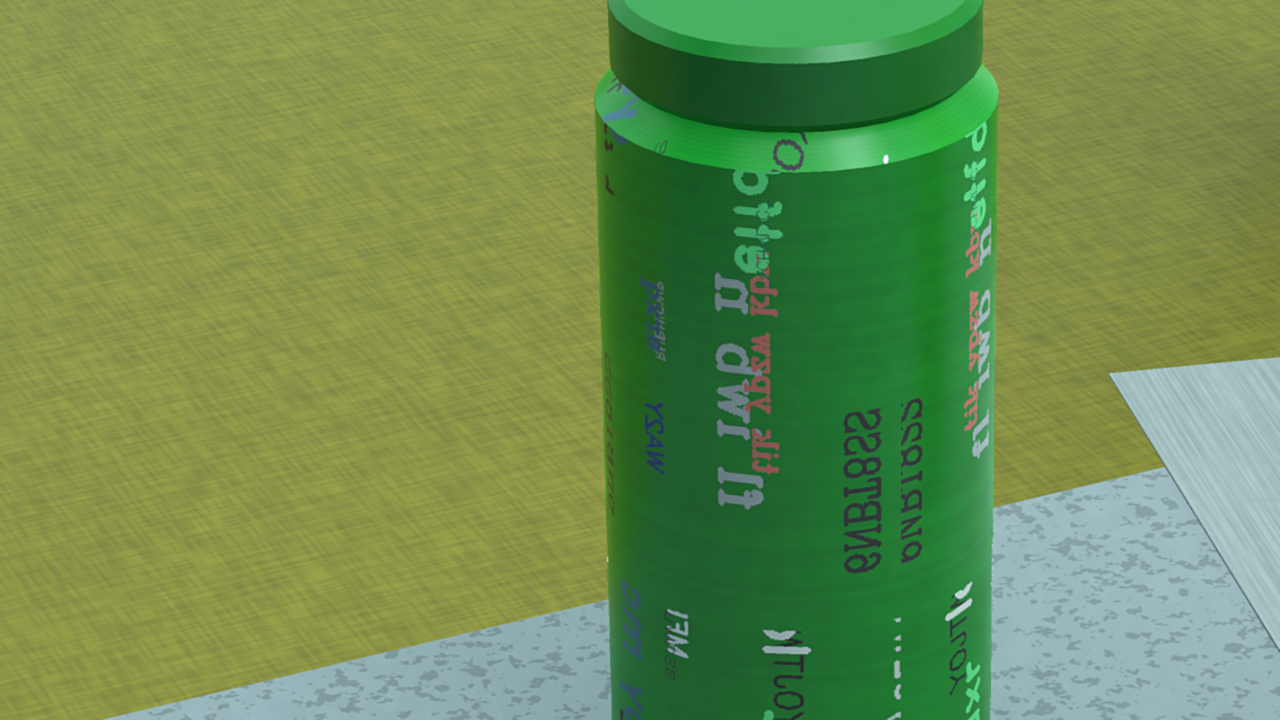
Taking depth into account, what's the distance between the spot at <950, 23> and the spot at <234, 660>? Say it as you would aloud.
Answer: one hundred fifty-five centimetres
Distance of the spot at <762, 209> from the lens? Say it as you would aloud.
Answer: seventy-four centimetres
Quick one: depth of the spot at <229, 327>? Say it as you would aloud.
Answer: two hundred sixty-two centimetres
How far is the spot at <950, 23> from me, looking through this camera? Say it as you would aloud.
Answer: seventy-five centimetres
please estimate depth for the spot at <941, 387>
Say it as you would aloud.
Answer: seventy-seven centimetres
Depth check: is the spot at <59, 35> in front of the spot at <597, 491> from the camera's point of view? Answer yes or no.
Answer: no
